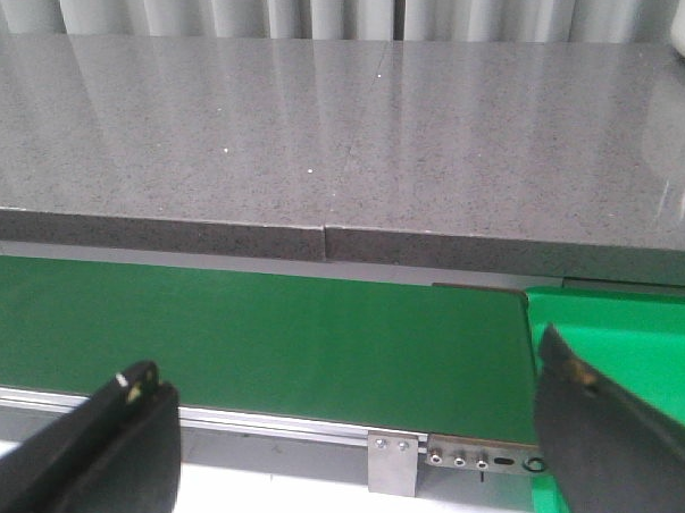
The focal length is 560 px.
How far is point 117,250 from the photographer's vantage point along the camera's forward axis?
22.39 inches

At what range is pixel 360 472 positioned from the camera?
42.5 centimetres

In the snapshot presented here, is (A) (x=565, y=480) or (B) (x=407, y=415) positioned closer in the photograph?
(A) (x=565, y=480)

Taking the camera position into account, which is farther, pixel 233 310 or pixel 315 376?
pixel 233 310

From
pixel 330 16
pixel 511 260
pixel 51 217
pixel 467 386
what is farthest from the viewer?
pixel 330 16

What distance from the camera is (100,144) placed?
2.229 ft

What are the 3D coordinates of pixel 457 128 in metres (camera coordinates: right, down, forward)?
(0.144, -0.160, 0.698)

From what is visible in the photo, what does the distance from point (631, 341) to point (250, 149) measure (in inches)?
17.69

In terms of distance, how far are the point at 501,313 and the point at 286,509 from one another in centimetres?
22.0

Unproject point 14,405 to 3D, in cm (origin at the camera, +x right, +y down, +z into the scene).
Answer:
(-23.9, 10.9, 41.3)

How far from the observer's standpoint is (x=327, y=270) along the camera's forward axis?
55.1 cm

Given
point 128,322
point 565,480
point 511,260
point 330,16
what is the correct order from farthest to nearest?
point 330,16 > point 511,260 > point 128,322 > point 565,480

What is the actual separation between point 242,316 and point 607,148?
458 millimetres

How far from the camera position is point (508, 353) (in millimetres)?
423

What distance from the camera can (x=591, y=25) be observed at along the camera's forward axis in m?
1.01

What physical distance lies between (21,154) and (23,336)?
30.8 cm

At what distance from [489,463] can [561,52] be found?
2.619 ft

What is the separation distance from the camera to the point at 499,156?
2.079ft

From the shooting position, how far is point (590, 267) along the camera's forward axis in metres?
0.50

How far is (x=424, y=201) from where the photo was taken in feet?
1.82

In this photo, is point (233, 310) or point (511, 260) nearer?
point (233, 310)

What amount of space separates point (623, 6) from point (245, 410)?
3.197 feet

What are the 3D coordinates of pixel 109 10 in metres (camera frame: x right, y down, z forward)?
(-0.461, -0.487, 1.106)
